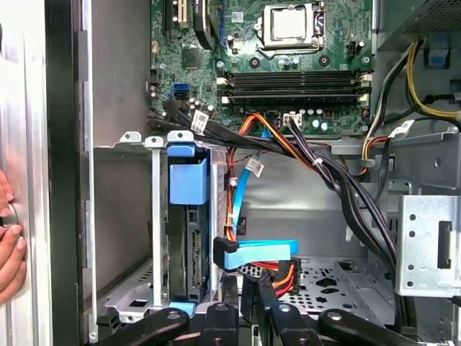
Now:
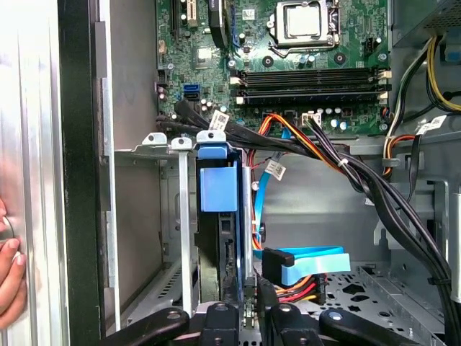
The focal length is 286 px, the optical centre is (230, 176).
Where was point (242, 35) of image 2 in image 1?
[230, 37]
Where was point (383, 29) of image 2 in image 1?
[367, 33]
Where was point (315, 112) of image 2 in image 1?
[296, 112]
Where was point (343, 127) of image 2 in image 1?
[324, 128]
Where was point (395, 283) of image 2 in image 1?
[368, 279]
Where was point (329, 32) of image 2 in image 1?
[314, 35]
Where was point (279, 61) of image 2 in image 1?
[265, 63]
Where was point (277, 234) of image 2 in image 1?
[260, 228]
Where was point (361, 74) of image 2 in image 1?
[343, 77]
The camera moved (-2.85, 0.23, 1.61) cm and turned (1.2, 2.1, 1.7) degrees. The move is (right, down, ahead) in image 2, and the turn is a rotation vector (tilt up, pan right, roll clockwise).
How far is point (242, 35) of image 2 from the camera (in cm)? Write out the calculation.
Match in image 1: (230, 37)
Lens distortion: small
Without the rotation = (230, 37) rotated by (-1.2, -2.1, -1.7) degrees = (216, 44)
Disparity in x = 216 - 242 = -26 px
Pixels from centre = 216 - 230 = -14 px
Depth = (focal length × move right - pixels from centre × move ahead) / disparity = (286 × (-2.85) - (-14) × 1.61) / (-26) = (-815.1 - (-22.54)) / (-26) = -792.56 / (-26) = 30.5 cm
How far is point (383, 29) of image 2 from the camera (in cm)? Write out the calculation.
Match in image 1: (367, 33)
Lens distortion: small
Without the rotation = (367, 33) rotated by (-1.2, -2.1, -1.7) degrees = (349, 39)
Disparity in x = 349 - 383 = -34 px
Pixels from centre = 349 - 230 = 119 px
Depth = (focal length × move right - pixels from centre × move ahead) / disparity = (286 × (-2.85) - 119 × 1.61) / (-34) = (-815.1 - 191.59) / (-34) = -1006.69 / (-34) = 29.6 cm
